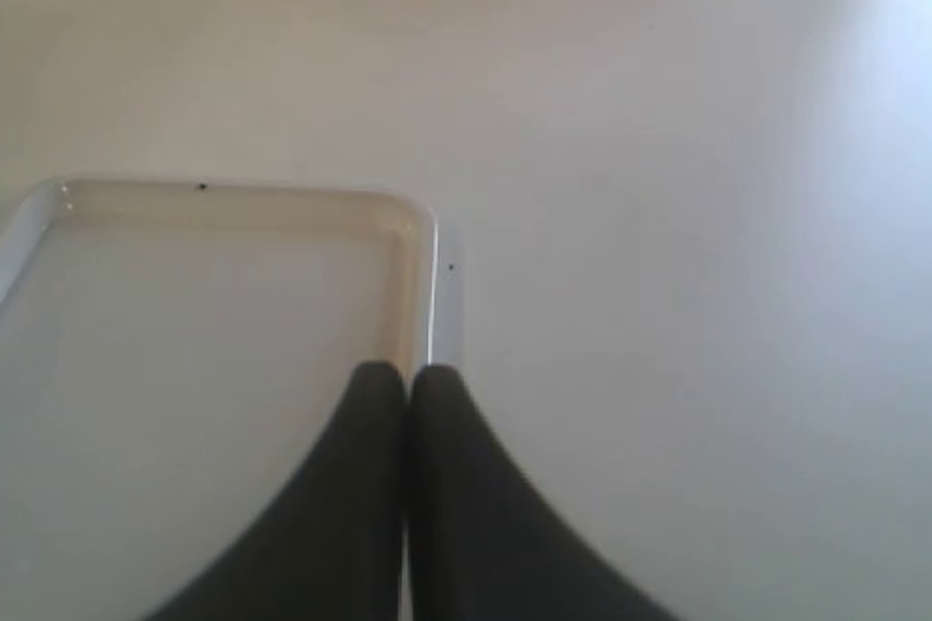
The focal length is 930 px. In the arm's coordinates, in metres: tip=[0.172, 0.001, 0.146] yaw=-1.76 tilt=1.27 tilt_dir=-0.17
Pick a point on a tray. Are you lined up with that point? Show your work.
Tray: at (231, 202)
Going straight down, the gripper lands: below the picture
Error right in the picture ≈ -0.079 m
Error up in the picture ≈ 0.256 m
Picture right, in the arm's axes = (cos(yaw), sin(yaw)) = (cos(-1.76), sin(-1.76)) = (-0.188, -0.982)
Picture up, in the arm's axes = (-sin(yaw), cos(yaw)) = (0.982, -0.188)
Move = error right * picture right + error up * picture up = -0.079 * (-0.188, -0.982) + 0.256 * (0.982, -0.188) = (0.266, 0.029) m
New position = tip + move = (0.172, 0.001) + (0.266, 0.029) = (0.438, 0.030) m
Distance to move = sqrt(0.266^2 + 0.029^2) = 0.268 m
Lined up (within 0.02 m)? 0.268 >= 0.02, so no
